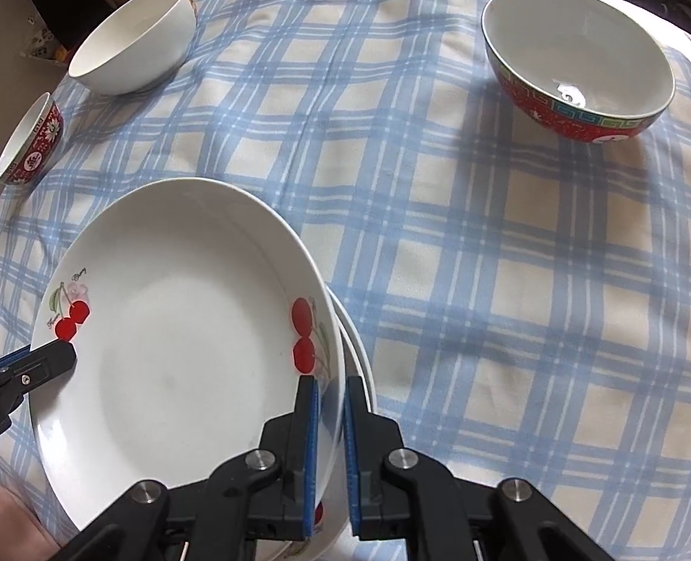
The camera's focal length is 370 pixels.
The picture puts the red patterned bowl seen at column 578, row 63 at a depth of seventeen centimetres.
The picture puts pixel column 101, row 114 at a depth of twenty-eight centimetres.
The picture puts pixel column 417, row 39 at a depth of twenty-one centimetres.
